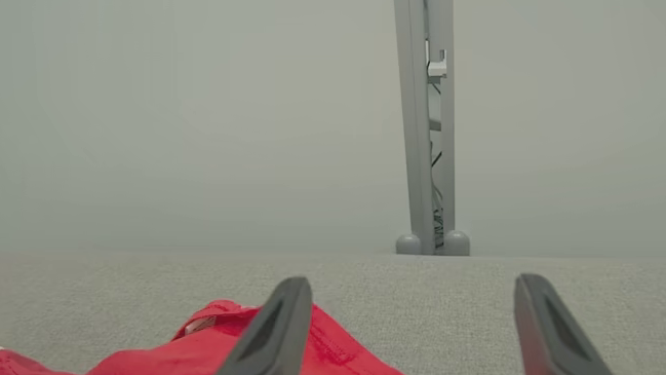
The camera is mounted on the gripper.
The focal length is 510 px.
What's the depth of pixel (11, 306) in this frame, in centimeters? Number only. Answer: 45.5
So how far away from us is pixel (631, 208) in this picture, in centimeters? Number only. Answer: 66.4
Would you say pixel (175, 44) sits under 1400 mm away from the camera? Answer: Yes.
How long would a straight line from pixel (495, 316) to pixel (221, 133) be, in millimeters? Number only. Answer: 537
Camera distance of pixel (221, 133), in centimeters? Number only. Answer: 77.8
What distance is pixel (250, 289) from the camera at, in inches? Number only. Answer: 16.9
